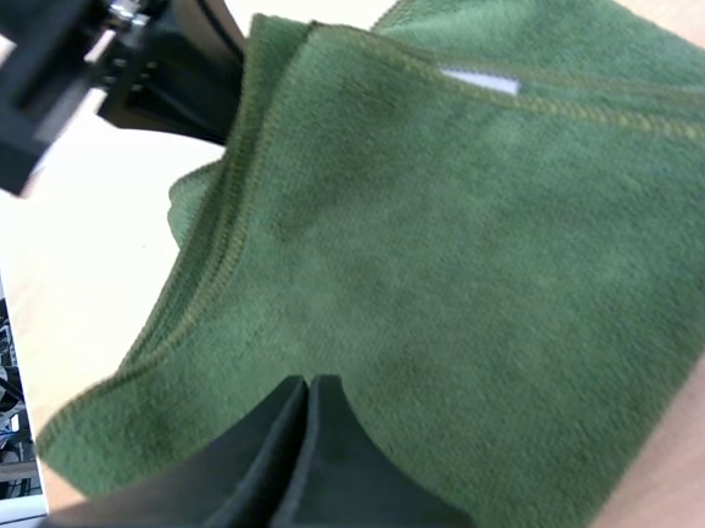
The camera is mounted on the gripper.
**Question:** Quick one: depth of the small white label at x=481, y=83?
[a] 815 millimeters
[b] 1792 millimeters
[c] 169 millimeters
[d] 371 millimeters
**Answer:** [c] 169 millimeters

**Question:** For my depth test, please say which of the surface at x=170, y=182 and the towel at x=459, y=253 is the farther object.
[a] the surface at x=170, y=182
[b] the towel at x=459, y=253
**Answer:** [a] the surface at x=170, y=182

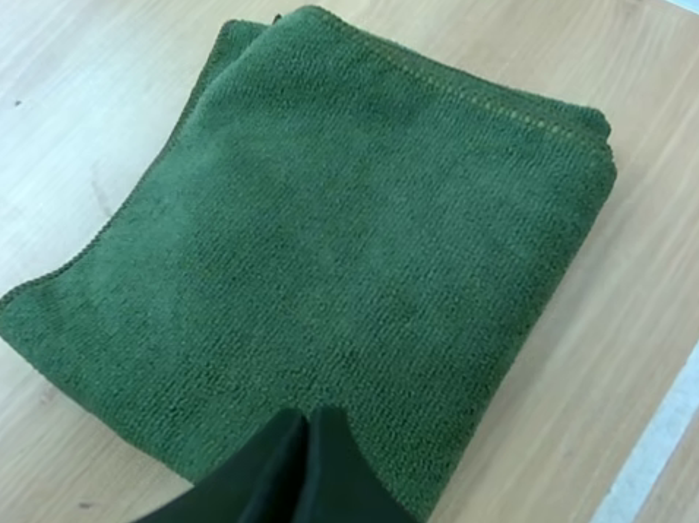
**Question:** Quick one: depth of the towel at x=328, y=233?
[a] 451 millimeters
[b] 221 millimeters
**Answer:** [b] 221 millimeters

**Question:** For my depth test, please say which of the surface at x=525, y=272 and the surface at x=201, y=206 is the farther object.
[a] the surface at x=525, y=272
[b] the surface at x=201, y=206
**Answer:** [b] the surface at x=201, y=206

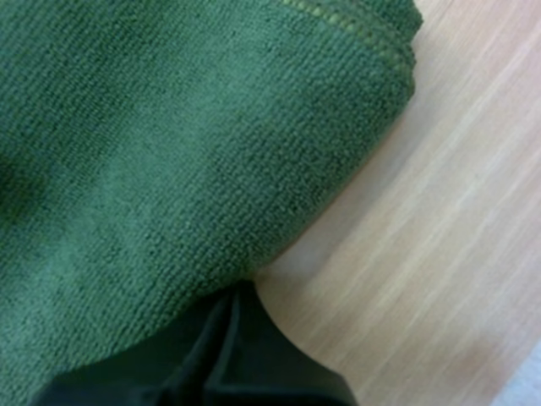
**Question:** Quick one: depth of the surface at x=163, y=67?
[a] 110 millimeters
[b] 49 millimeters
[c] 73 millimeters
[d] 32 millimeters
**Answer:** [a] 110 millimeters

**Question:** For my depth test, please say which of the surface at x=177, y=338 and the surface at x=228, y=21 is the farther object.
[a] the surface at x=228, y=21
[b] the surface at x=177, y=338
**Answer:** [a] the surface at x=228, y=21

